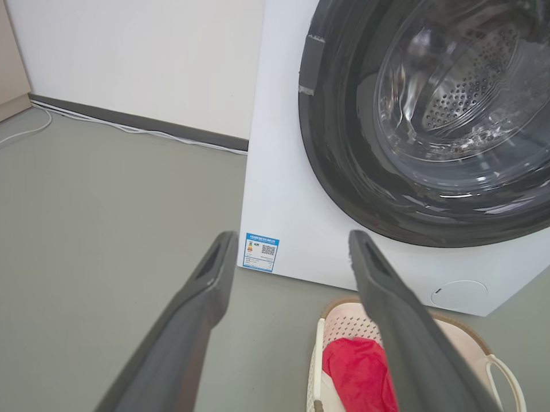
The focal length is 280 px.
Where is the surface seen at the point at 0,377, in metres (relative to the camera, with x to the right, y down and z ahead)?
(-0.422, 0.264, 0.433)

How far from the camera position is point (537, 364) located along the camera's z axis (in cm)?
56.2

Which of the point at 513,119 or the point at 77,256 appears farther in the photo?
the point at 77,256

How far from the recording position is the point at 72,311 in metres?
0.533

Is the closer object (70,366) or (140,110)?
(70,366)

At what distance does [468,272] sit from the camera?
532 mm

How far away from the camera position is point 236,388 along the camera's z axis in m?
0.469

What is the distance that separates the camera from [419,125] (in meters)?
0.415

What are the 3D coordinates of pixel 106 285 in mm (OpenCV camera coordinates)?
(-335, 160, 582)

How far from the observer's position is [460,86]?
0.379m

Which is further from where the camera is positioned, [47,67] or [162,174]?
[47,67]

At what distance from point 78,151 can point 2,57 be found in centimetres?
42.6

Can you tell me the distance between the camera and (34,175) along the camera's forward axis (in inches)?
31.32

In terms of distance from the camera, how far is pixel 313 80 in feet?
1.142

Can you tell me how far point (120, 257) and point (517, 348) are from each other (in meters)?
0.936

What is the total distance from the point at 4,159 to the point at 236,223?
67.8 centimetres

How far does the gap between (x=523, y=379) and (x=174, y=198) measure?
0.951 metres
